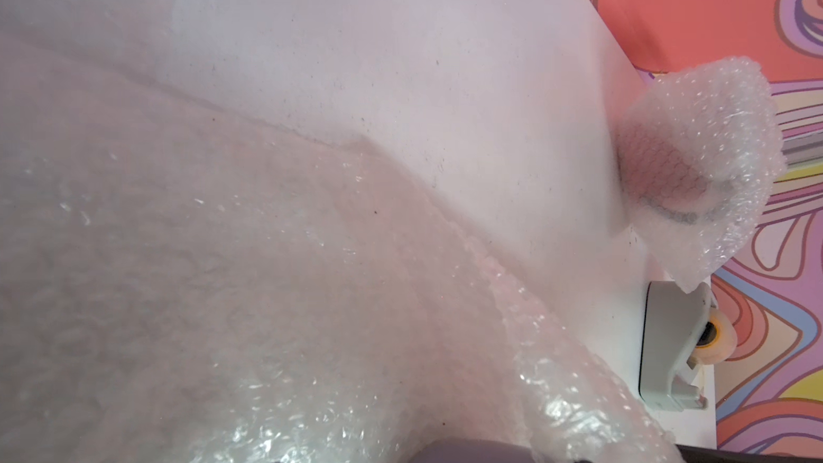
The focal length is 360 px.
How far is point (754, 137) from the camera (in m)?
0.256
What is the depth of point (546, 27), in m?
0.264
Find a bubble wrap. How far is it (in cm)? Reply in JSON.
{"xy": [699, 137], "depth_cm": 26.9}
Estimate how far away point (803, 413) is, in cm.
48.5
